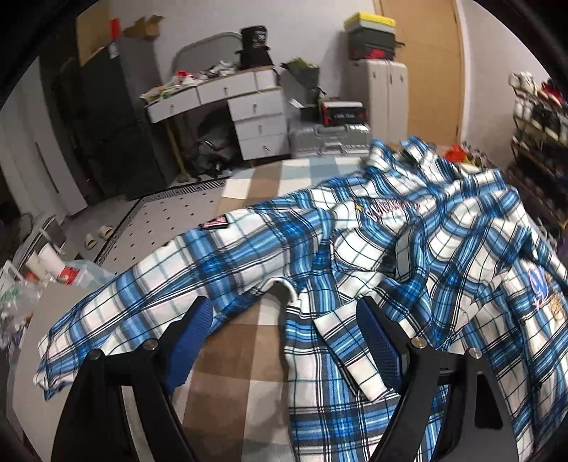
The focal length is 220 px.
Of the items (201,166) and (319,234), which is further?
(201,166)

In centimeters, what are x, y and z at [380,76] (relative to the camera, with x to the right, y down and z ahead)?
(55.5, -95.4, 90.0)

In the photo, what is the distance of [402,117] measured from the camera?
1063 mm

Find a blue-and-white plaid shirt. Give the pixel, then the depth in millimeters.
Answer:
(373, 256), 242 millimeters

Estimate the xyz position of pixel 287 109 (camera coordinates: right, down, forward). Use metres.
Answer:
(0.019, -0.851, 1.224)

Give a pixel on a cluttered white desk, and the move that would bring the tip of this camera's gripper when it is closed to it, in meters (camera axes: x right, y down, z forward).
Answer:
(242, 87), offset (-0.243, -0.949, 0.921)

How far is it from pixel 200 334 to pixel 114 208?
2.050 meters

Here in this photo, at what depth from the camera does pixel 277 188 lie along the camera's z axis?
390 mm

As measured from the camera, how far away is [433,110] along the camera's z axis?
1.341 meters

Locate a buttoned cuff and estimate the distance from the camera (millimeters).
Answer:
(355, 359), 160 millimeters

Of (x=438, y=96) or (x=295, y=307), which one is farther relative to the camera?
(x=438, y=96)

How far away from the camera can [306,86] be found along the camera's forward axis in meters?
1.233

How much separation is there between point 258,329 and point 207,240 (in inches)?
3.92

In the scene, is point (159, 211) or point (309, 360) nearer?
point (309, 360)

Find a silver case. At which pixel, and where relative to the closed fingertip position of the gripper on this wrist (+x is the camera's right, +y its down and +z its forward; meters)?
(330,139), offset (0.244, -0.573, 0.911)

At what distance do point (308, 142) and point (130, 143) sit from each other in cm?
131.0

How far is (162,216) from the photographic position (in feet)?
4.031

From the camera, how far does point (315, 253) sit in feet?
0.772

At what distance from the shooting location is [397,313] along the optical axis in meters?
0.182

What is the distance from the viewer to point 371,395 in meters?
0.138

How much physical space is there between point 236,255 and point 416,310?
0.181 m
